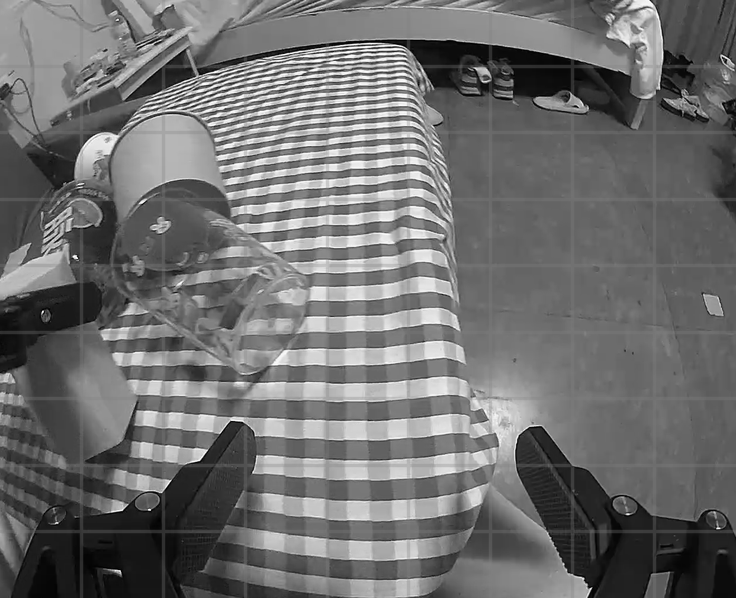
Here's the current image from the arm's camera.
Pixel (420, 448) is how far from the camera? 0.15 m
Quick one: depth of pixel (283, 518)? 0.14 m
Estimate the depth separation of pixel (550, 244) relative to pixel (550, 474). 0.76 m
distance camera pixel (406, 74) 0.34 m
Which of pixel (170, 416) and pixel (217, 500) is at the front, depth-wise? pixel (217, 500)
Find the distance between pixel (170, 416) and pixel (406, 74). 0.38 m
